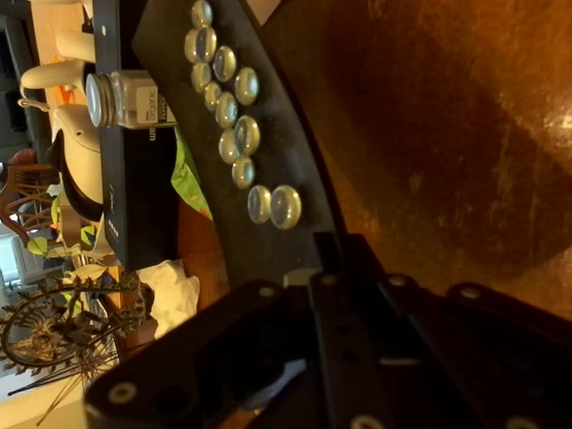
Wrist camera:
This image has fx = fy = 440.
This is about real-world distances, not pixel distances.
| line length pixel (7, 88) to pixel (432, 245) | 5193 mm |
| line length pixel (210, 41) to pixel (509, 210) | 159 mm |
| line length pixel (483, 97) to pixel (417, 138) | 39 mm |
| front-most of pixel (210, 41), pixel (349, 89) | pixel (210, 41) |
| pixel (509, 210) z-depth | 201 mm |
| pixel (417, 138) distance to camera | 233 mm |
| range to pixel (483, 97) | 201 mm |
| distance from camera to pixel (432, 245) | 237 mm |
